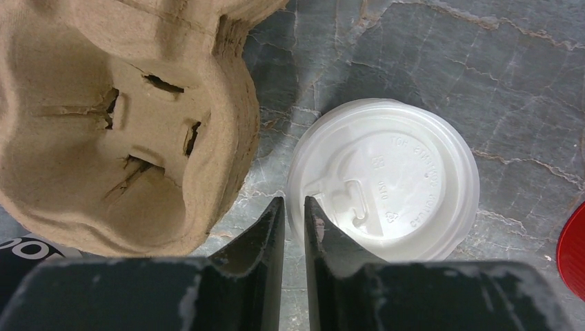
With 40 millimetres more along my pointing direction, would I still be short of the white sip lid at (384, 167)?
no

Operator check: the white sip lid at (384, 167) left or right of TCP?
right

